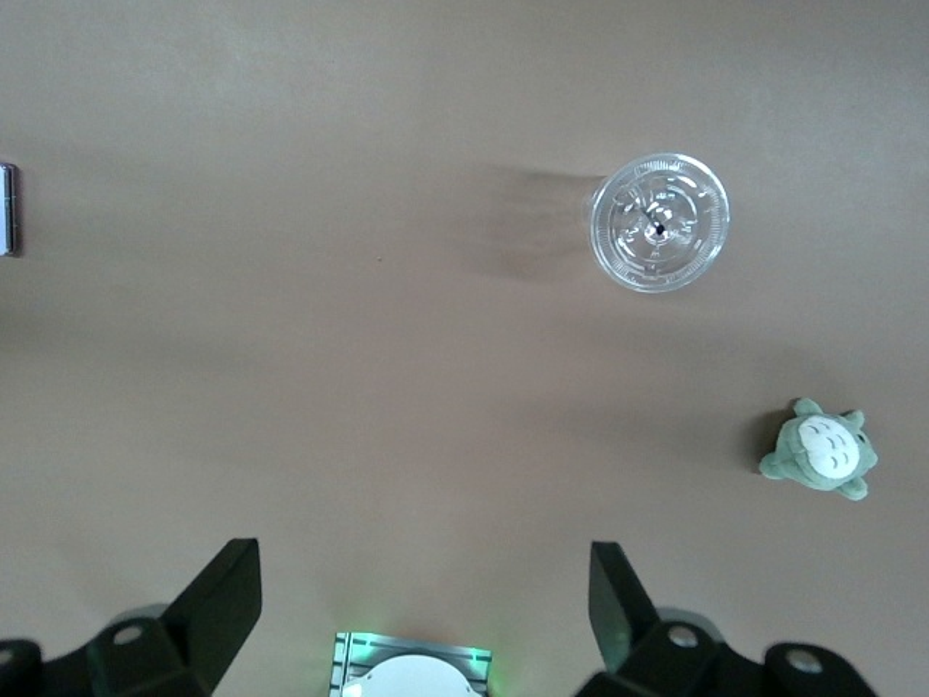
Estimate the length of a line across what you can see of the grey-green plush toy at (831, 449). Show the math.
Physical size: about 10.0 cm
Endpoints: (780, 435), (875, 461)
Size in the image = sqrt((875 - 780)^2 + (461 - 435)^2) = 98 px
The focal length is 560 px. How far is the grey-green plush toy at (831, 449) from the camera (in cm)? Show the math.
Distance from the camera = focal length * physical size / size in the image = 560 * 10.0 / 98 = 57.1 cm
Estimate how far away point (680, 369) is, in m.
0.586
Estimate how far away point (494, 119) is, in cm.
51.0
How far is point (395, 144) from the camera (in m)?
0.516
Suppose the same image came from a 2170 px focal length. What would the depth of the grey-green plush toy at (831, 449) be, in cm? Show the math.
Distance from the camera = focal length * physical size / size in the image = 2170 * 10.0 / 98 = 221.4 cm
